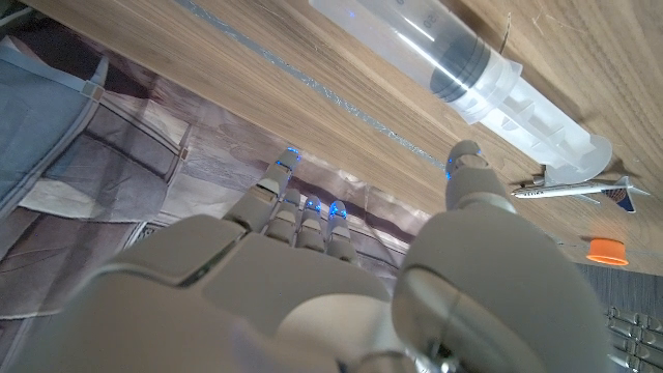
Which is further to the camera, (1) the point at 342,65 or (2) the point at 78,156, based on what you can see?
(2) the point at 78,156

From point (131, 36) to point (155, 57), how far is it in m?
0.041

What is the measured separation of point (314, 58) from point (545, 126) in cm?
26.0

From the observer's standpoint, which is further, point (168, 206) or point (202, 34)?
point (168, 206)

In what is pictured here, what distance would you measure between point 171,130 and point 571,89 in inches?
24.85

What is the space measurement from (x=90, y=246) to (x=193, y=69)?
0.349 m

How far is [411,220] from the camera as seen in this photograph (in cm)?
77.9

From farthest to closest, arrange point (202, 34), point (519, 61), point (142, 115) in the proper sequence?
1. point (142, 115)
2. point (202, 34)
3. point (519, 61)

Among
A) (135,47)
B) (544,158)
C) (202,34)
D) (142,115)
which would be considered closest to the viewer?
(544,158)

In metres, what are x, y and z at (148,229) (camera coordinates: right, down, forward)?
(-0.370, 0.064, 0.460)

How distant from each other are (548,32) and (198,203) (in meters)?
0.576

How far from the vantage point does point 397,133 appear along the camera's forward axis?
394mm

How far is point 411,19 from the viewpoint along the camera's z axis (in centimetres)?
18.1

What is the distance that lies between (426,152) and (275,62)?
287 millimetres

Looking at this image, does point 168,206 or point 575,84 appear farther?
point 168,206

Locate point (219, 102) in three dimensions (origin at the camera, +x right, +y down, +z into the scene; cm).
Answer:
(-25.2, -18.6, 50.2)

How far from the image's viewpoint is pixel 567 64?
0.662ft

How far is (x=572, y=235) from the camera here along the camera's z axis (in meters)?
0.551

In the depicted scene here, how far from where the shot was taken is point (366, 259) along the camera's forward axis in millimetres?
618

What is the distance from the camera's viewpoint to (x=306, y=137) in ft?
1.755

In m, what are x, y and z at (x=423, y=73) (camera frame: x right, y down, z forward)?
(0.074, -0.094, 0.194)

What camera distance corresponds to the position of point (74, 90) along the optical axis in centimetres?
42.4

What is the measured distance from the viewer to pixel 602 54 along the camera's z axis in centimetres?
18.6
